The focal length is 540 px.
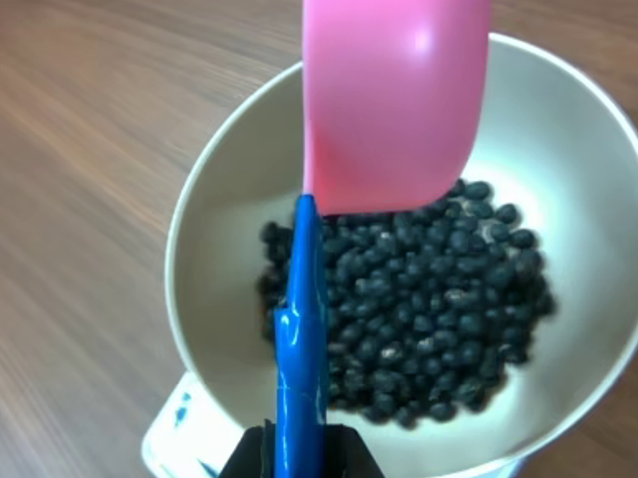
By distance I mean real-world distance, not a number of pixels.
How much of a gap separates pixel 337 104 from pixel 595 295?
0.449 ft

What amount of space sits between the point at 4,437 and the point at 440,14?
357 millimetres

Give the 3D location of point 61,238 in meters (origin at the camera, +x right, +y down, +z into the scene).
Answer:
(-0.184, 0.000, 0.376)

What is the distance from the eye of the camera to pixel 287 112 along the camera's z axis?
0.23 metres

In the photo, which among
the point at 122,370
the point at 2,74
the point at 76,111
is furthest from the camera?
the point at 2,74

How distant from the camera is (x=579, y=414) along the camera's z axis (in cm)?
14.2

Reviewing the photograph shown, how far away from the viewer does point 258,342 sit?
0.23m

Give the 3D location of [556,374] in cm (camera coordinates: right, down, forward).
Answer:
(8.6, 4.9, 19.4)

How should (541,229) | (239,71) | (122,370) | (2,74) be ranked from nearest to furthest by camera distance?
(541,229) < (122,370) < (239,71) < (2,74)

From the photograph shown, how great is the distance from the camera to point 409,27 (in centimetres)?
10.4

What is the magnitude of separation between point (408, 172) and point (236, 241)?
13.6 cm

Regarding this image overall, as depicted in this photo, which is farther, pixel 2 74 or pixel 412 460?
pixel 2 74

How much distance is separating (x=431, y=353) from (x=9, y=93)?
17.42 inches

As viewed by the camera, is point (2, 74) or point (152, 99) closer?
point (152, 99)

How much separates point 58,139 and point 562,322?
384 mm

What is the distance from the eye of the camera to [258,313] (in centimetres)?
23.9

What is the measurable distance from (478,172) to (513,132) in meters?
0.03

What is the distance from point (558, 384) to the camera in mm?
184

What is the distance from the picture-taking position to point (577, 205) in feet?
0.67

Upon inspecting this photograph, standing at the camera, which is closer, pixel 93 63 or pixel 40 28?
pixel 93 63

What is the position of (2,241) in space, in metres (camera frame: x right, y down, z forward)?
(-0.239, 0.002, 0.395)

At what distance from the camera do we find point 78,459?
0.994ft

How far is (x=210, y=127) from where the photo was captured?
37.0 cm
